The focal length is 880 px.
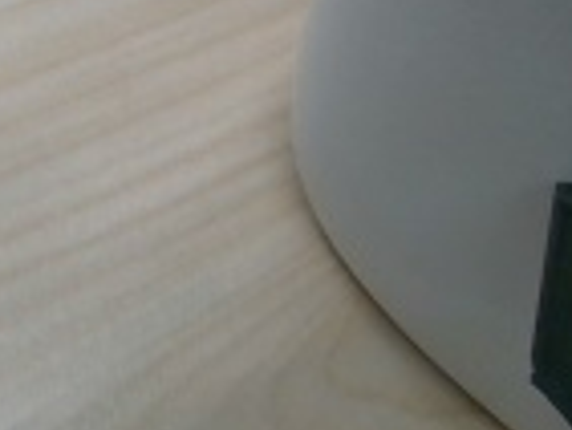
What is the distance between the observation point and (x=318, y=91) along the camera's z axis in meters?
0.152

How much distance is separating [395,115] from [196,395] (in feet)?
0.176

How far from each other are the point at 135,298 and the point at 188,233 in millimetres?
17

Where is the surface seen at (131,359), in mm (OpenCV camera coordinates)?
(-25, 23, 142)

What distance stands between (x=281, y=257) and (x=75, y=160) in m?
0.042

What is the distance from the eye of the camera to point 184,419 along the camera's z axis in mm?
139

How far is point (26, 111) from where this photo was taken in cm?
16.6

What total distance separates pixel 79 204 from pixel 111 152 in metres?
0.014

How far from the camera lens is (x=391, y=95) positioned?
0.133 metres

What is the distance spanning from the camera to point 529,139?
10.5 centimetres

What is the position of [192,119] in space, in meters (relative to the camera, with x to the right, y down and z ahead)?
(-0.019, -0.019, 0.174)

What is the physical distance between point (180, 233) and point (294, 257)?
2.1 cm

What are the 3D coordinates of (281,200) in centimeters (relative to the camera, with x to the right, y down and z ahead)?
(-0.1, -0.3, 16.7)

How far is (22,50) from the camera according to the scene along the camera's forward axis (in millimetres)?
174

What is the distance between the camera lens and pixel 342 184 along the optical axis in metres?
0.152

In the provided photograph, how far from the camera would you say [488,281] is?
124mm

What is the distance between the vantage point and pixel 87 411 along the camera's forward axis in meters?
0.136

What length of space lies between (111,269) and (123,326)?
0.44 inches
